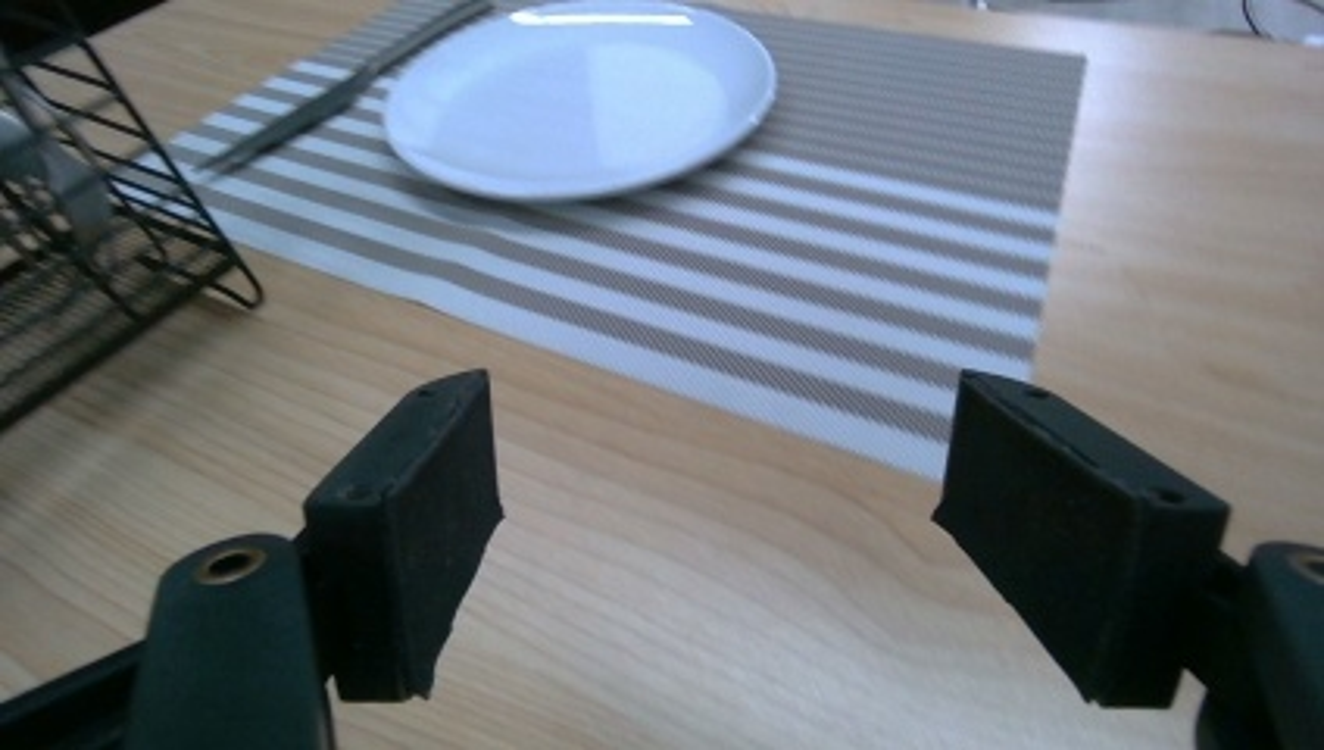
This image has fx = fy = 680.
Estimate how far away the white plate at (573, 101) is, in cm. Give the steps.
Actual size ≈ 19.6 cm
Opposite edges: (388, 100), (769, 100)
Apparent size = 769 - 388 = 381 px
Depth = focal length × actual size / apparent size = 680 × 19.6 / 381 = 35.0 cm
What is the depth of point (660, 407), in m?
0.234
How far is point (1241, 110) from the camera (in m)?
0.324
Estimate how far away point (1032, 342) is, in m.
0.241
